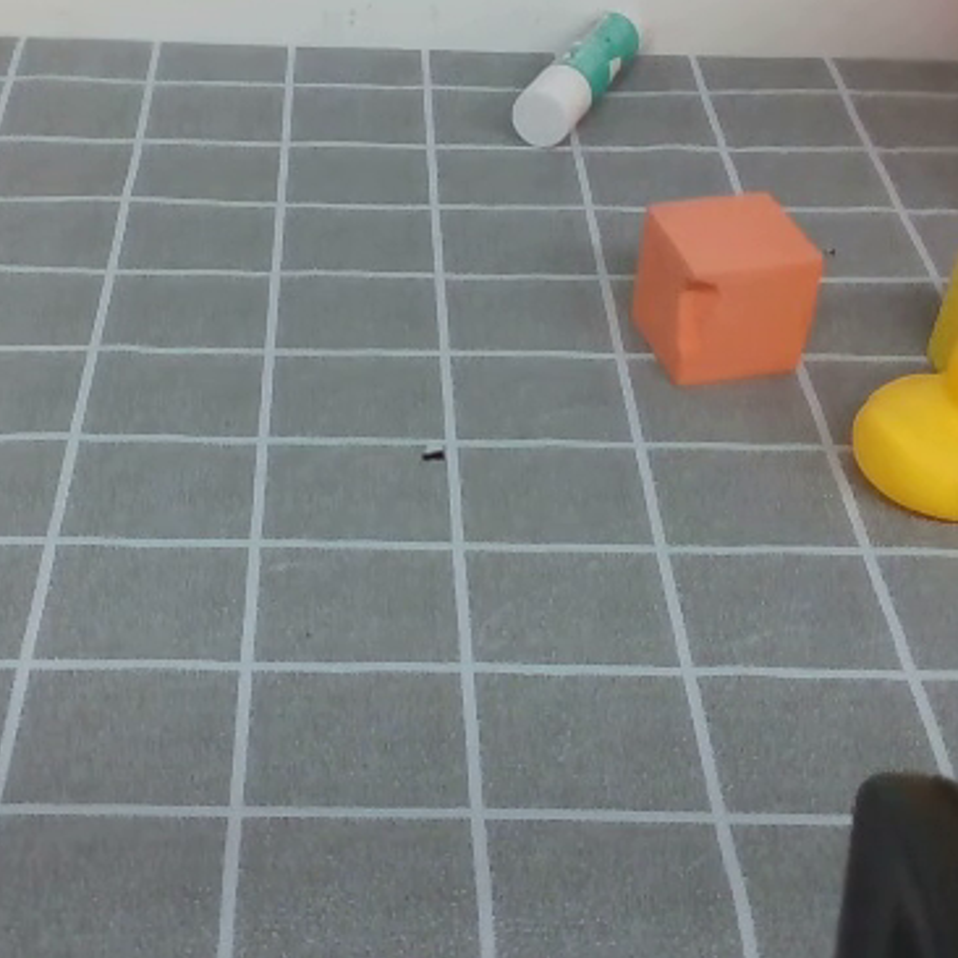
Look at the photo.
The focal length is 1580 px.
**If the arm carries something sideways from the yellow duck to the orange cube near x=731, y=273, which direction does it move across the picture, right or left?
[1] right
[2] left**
2

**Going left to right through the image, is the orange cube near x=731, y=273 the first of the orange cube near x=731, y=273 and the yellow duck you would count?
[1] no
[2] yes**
2

